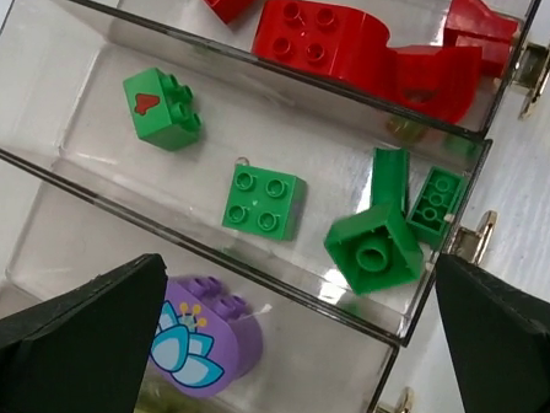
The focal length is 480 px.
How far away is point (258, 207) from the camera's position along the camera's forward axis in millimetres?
232

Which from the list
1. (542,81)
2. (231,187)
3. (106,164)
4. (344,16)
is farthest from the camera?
(106,164)

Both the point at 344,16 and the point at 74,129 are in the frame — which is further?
the point at 74,129

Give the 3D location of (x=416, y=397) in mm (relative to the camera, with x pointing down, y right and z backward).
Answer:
(90, 67, -221)

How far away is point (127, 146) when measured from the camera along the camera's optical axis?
28.1 centimetres

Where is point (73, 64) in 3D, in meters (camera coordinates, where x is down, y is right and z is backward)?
(-0.081, -0.115, -0.285)

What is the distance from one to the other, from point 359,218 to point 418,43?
3.81 inches

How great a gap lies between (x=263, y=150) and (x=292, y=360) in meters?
0.109

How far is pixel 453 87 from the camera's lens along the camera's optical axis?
213mm

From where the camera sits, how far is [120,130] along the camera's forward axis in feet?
0.929

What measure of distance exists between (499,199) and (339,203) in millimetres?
76

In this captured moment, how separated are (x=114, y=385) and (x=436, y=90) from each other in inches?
6.87

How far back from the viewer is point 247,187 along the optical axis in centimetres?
23.1

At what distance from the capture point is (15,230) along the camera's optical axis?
0.968ft

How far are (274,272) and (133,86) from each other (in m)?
0.116

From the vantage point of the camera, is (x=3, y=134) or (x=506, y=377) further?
(x=3, y=134)

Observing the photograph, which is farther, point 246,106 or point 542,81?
point 246,106

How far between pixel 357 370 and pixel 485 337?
13.9cm

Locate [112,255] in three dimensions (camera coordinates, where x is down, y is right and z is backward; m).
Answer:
(0.027, -0.091, -0.277)

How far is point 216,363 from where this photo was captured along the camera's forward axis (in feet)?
0.710

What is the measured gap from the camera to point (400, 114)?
0.583 ft

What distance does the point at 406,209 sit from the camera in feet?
0.725

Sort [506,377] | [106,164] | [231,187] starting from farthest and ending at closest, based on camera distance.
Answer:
[106,164], [231,187], [506,377]
